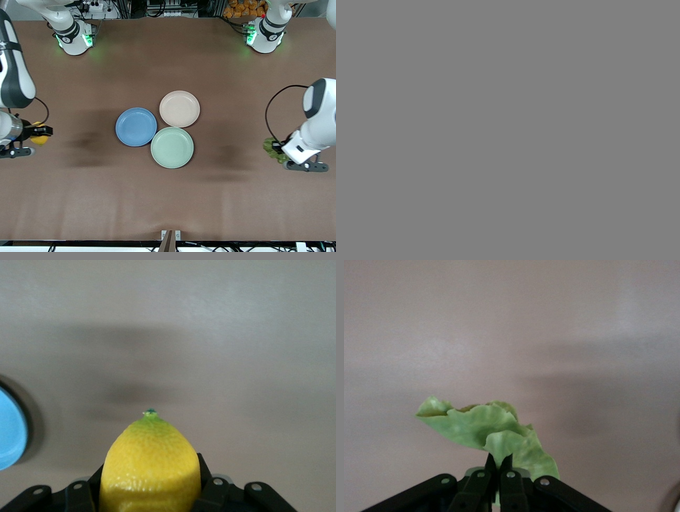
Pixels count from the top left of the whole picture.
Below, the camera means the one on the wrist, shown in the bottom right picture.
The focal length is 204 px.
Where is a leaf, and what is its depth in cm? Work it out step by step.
Pixel: (485, 430)
Edge pixels: (443, 401), (557, 466)
Apparent span = sqrt((557 - 443)^2 + (466 - 401)^2) = 131 px
Real span: about 9.2 cm
Depth = focal length * real span / apparent span = 204 * 9.2 / 131 = 14.3 cm
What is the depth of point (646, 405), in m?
0.361
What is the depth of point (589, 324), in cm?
34.0
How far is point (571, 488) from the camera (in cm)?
10.5
